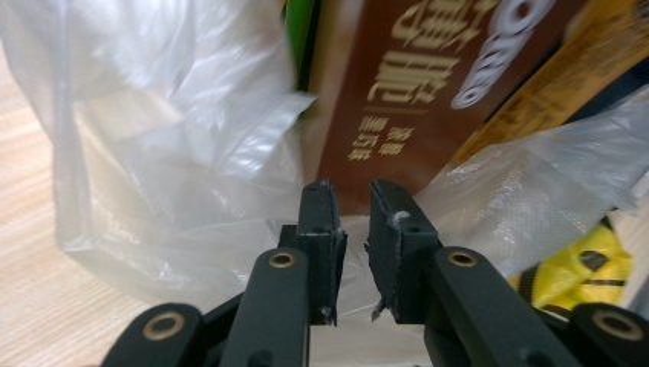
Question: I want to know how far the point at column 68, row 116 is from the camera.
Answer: 17.7cm.

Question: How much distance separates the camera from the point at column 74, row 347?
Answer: 12.8cm.

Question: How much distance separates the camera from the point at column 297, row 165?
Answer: 17.4cm.

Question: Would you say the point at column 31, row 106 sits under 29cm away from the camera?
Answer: Yep.

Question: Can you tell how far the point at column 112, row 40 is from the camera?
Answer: 18.8cm.

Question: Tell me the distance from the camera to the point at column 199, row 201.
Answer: 16.7cm.

